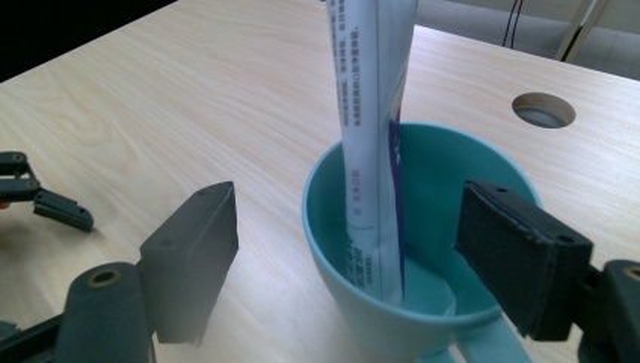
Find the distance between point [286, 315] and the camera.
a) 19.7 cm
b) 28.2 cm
a
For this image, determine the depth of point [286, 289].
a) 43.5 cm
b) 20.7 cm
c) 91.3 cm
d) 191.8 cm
b
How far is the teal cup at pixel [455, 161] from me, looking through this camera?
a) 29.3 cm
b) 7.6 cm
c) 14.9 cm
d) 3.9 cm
c
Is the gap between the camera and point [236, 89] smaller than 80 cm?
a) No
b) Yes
b
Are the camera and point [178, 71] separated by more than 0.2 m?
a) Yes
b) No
a
